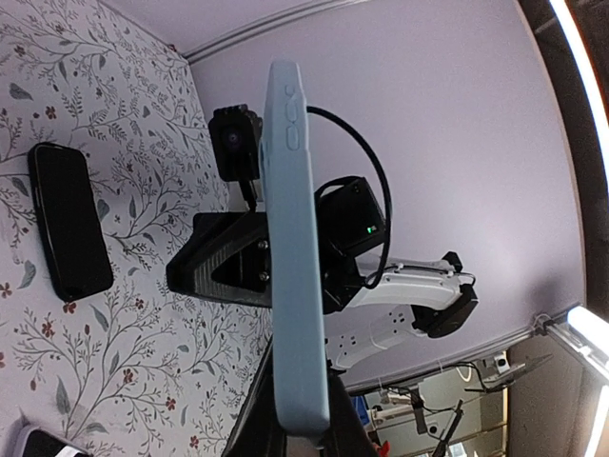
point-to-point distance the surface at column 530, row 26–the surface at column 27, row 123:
303 cm.
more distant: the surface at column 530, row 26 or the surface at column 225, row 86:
The surface at column 530, row 26.
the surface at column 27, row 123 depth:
22 cm.
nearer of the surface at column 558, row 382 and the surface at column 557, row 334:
The surface at column 557, row 334.
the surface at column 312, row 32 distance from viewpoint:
73 cm.
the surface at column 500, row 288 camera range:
78 cm.
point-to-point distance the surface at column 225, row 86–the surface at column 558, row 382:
408 cm.
